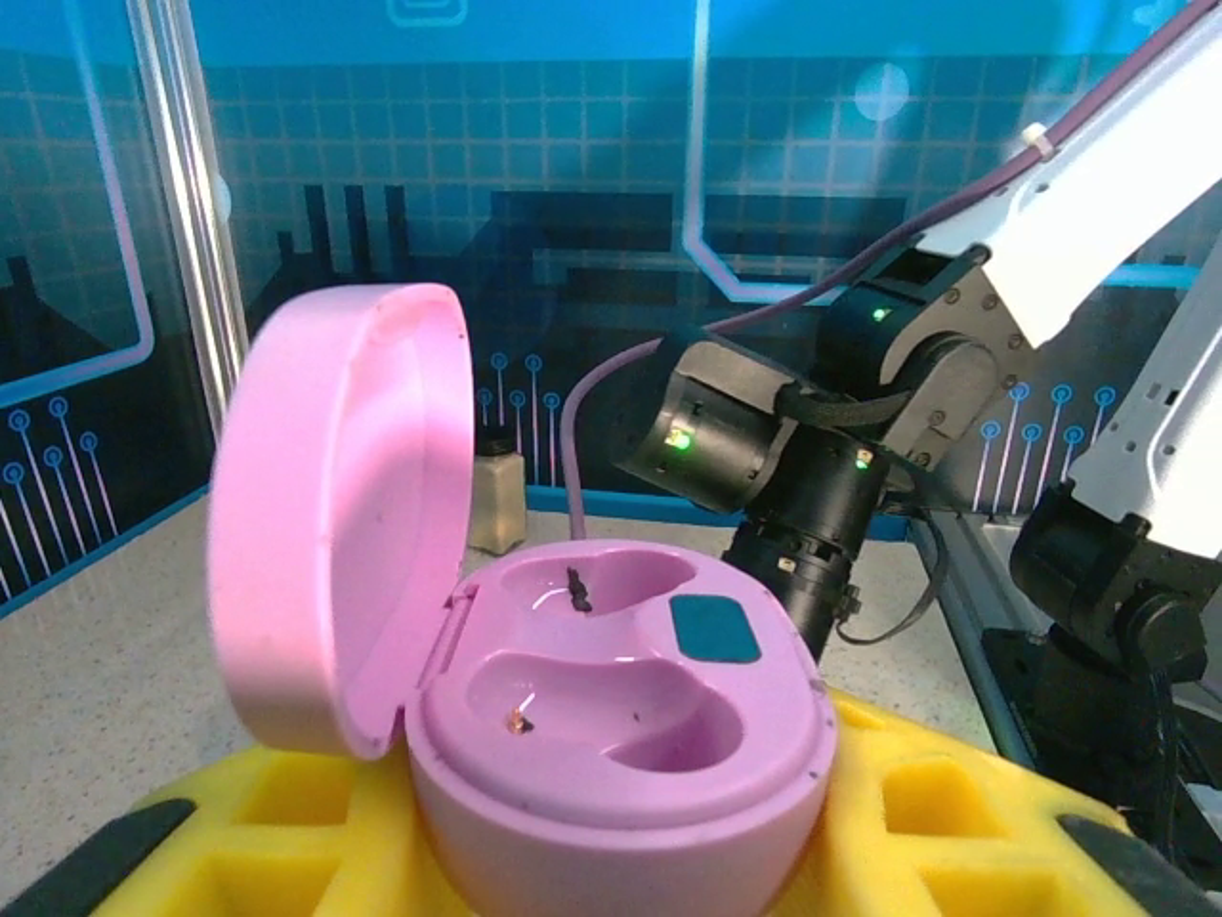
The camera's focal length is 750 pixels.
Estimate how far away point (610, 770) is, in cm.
5.6
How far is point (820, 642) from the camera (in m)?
0.322
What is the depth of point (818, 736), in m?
0.064
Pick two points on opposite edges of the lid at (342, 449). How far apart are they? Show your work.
Actual size ≈ 3.8 cm
Edges: (324, 751), (353, 287)
Size in the image = √((353 − 324)² + (751 − 287)²) = 465 px
